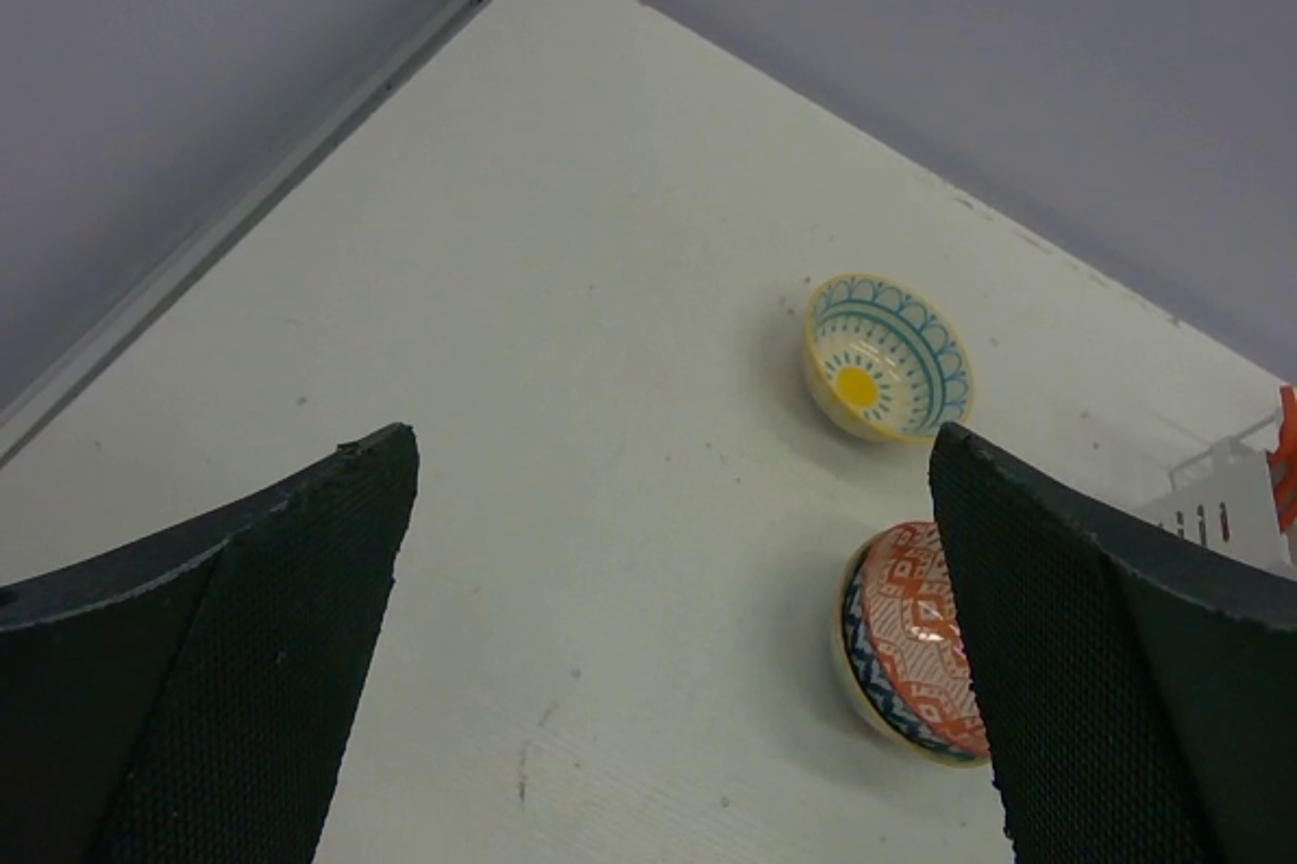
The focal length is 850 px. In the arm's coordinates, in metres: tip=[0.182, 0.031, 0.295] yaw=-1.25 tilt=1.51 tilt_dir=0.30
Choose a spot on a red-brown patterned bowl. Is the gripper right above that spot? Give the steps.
Red-brown patterned bowl: pixel (915, 643)
Going straight down, the gripper lands at: (435, 792)
Error right in the image ≈ 0.203 m
Error up in the image ≈ 0.065 m
Image right, in the arm's axes = (cos(yaw), sin(yaw)) = (cos(-1.25), sin(-1.25)) = (0.315, -0.949)
Image up, in the arm's axes = (-sin(yaw), cos(yaw)) = (0.949, 0.315)
Move = error right × image right + error up × image up = 0.203 × (0.315, -0.949) + 0.065 × (0.949, 0.315) = (0.126, -0.172) m
Goal = tip + move = (0.182, 0.031) + (0.126, -0.172) = (0.308, -0.141) m
Distance to move = √(0.126² + (-0.172)²) = 0.213 m
Lined up (within 0.02 m)? 0.213 ≥ 0.02, so no
